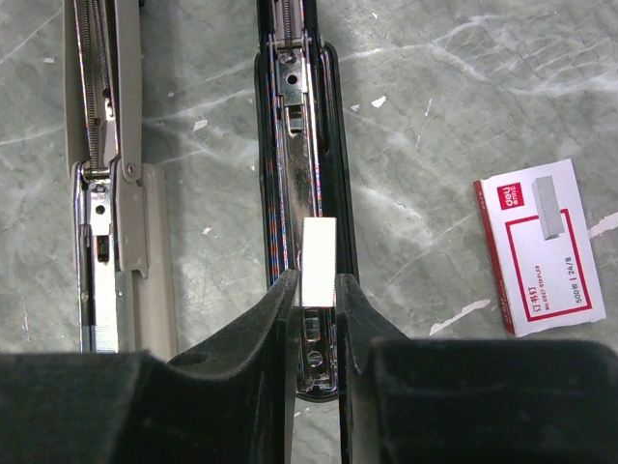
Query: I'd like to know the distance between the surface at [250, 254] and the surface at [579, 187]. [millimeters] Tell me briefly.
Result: Somewhere around 150 millimeters.
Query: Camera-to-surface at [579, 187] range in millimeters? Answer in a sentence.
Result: I'd say 177 millimeters.
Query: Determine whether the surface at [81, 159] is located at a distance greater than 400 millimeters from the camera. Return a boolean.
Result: false
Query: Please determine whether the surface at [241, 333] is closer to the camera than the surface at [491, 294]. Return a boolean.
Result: true
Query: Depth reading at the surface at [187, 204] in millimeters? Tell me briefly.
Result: 197 millimeters, roughly.
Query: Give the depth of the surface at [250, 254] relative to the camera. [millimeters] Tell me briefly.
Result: Looks like 194 millimeters.
